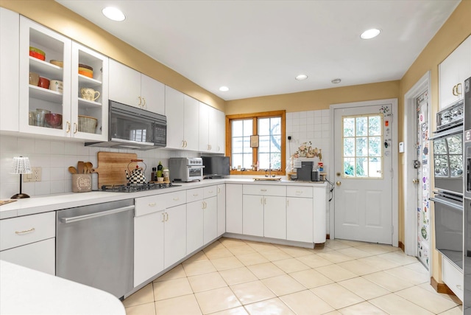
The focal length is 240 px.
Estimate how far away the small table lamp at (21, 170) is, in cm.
172.9
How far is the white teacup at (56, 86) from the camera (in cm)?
186.3
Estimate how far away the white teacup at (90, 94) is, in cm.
208.4
